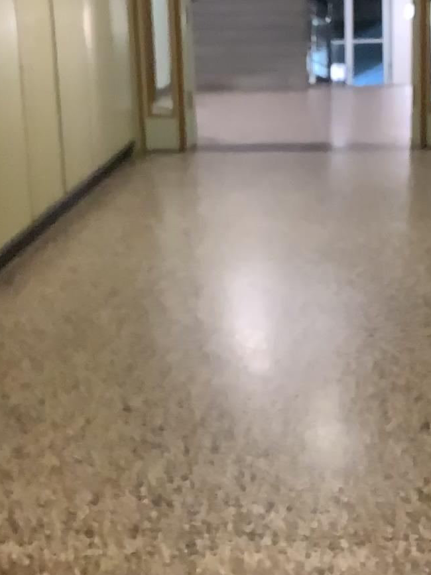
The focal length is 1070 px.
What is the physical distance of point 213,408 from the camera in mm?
3628

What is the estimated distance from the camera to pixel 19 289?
495 centimetres

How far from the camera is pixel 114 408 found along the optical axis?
367cm

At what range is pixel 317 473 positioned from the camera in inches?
124

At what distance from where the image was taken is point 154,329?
4.40 metres
